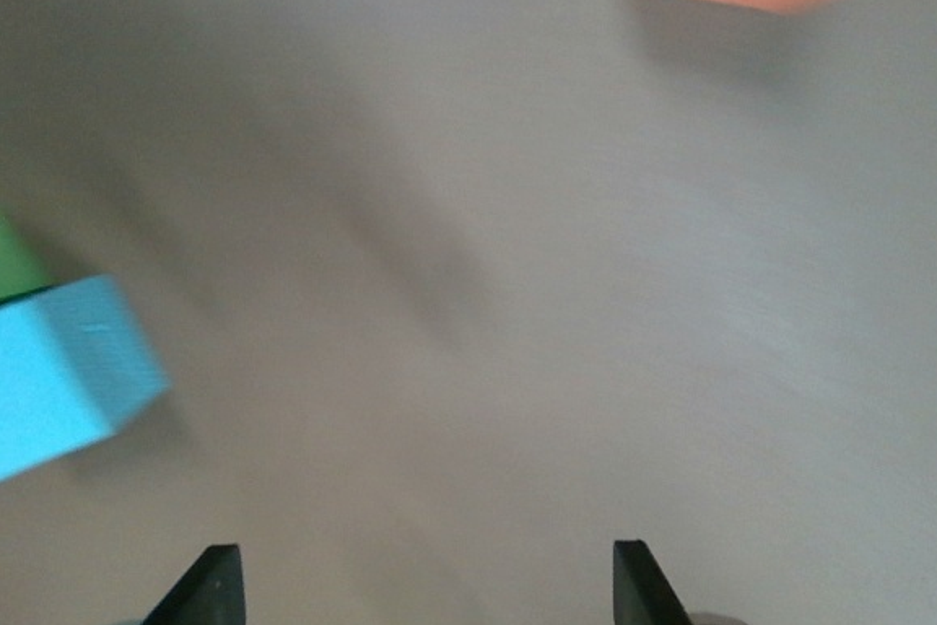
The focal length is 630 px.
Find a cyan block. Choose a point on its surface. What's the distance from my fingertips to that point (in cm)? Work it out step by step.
Where the fingertips would meet: at (429, 550), depth ≈ 16.4 cm
Cyan block: at (52, 368), depth ≈ 23.6 cm
Forward = object depth - fingertip depth = 23.6 - 16.4 = 7.2 cm
Right of the fingertips ≈ -14.7 cm
Down from the fingertips ≈ -4.2 cm
Straight-line distance = sqrt(forward^2 + right^2 + down^2) = sqrt(7.2^2 + (-14.7)^2 + (-4.2)^2) = 16.9 cm
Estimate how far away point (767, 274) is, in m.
0.270
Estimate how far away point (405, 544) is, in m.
0.320
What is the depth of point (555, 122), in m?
0.254
